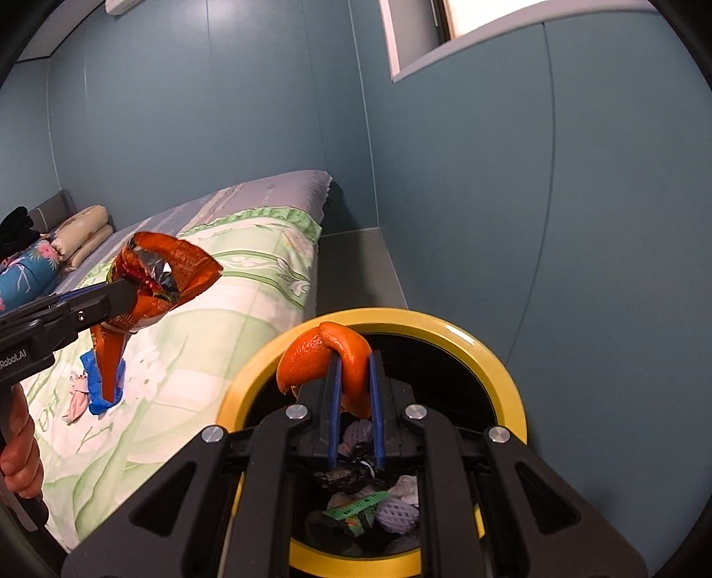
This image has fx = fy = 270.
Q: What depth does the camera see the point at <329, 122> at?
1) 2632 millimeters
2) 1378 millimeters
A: 2)
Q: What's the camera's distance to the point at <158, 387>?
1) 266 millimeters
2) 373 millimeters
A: 1)
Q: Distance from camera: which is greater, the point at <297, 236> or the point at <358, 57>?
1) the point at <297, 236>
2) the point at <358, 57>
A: 2)
